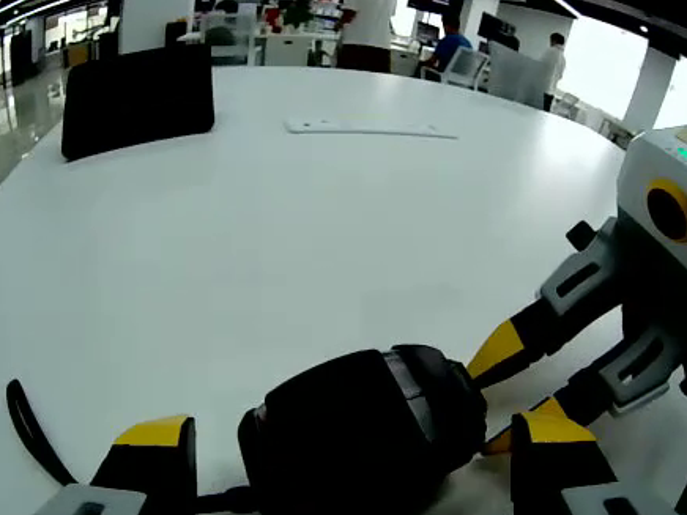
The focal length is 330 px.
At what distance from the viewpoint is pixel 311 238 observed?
0.258 meters

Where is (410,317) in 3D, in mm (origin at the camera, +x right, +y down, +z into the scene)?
(43, 39, 211)

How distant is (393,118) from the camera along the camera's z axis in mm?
510

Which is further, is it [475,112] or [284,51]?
[284,51]

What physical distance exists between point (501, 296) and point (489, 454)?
12.6 centimetres

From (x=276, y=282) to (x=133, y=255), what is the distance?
0.390ft

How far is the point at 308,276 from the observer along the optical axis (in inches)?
8.99

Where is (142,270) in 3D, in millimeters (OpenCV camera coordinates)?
(-147, 9, 213)

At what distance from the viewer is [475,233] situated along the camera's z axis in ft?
0.952

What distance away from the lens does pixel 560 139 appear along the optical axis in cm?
65.9

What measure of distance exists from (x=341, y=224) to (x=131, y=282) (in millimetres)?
172

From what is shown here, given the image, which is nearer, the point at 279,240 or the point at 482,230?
the point at 279,240

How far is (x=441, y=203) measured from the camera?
322 mm

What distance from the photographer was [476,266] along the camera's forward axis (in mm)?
255

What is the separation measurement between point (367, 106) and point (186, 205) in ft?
1.306

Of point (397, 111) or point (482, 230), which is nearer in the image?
point (482, 230)

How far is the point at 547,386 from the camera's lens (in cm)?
17.4

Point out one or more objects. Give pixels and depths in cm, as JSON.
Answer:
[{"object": "case", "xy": [355, 444], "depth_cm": 7.1}]
